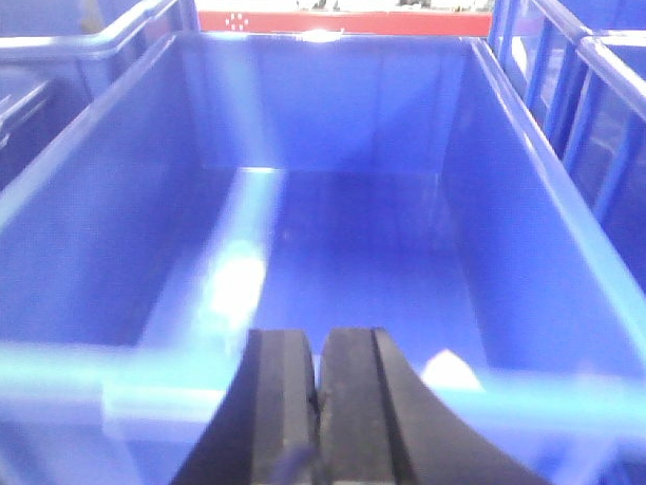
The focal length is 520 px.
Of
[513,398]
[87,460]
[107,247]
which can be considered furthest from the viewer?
[107,247]

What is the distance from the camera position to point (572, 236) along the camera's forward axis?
0.987ft

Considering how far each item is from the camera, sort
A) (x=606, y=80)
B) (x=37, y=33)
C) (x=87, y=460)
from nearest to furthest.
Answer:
(x=87, y=460), (x=606, y=80), (x=37, y=33)

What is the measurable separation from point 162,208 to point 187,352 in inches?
6.69

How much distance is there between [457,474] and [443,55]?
57.1 cm

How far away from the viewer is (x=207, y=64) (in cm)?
59.6

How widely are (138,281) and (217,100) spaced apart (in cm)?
25.2

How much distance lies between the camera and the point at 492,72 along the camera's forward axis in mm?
503

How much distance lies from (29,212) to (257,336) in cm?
26.9

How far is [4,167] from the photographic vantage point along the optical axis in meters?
0.42

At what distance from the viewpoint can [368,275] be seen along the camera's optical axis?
20.28 inches

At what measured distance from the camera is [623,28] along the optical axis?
2.990ft

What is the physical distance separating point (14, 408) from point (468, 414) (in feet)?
0.65

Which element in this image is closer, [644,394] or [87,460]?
[644,394]

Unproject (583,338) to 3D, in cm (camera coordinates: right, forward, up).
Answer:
(13.8, 28.4, -5.1)

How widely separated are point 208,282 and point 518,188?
0.29 m

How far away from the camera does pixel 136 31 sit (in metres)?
0.54

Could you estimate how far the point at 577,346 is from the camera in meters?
0.29

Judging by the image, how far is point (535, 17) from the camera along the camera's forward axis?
0.79 m

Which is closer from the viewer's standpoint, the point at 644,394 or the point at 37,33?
the point at 644,394

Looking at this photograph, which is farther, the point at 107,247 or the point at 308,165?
the point at 308,165

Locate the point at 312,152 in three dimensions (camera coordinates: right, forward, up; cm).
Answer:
(-1.2, 64.8, 11.2)

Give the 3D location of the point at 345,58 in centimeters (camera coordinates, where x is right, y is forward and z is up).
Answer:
(2.6, 58.2, 20.7)
